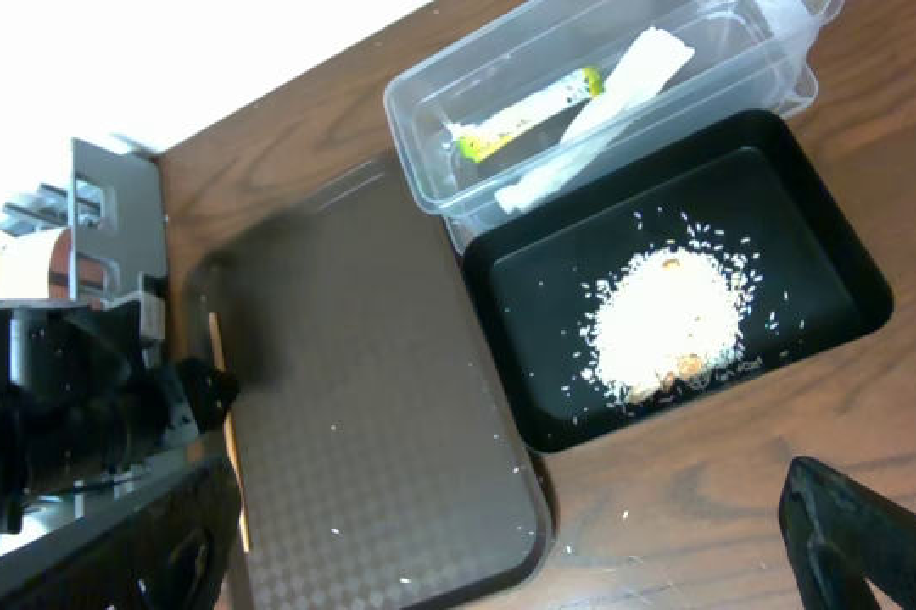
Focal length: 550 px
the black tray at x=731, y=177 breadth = 19.0 cm
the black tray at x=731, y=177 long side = 28.0 cm
